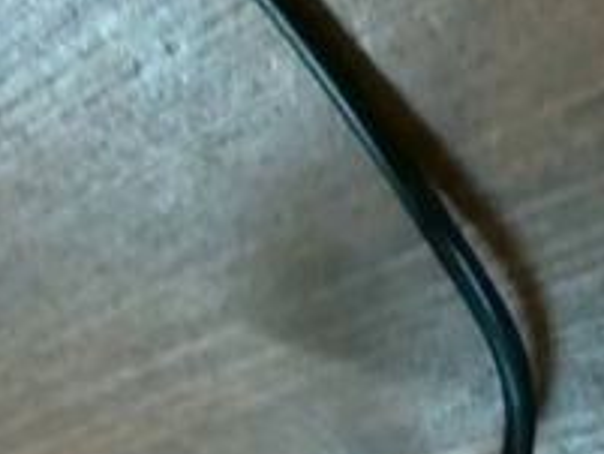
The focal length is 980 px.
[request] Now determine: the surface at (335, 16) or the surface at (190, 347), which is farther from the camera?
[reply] the surface at (190, 347)
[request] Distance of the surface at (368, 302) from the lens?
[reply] around 0.112 metres
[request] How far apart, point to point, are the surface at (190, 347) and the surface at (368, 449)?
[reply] around 0.026 metres
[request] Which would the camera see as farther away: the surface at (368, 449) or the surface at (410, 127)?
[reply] the surface at (368, 449)
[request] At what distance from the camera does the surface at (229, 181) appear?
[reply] around 0.113 metres
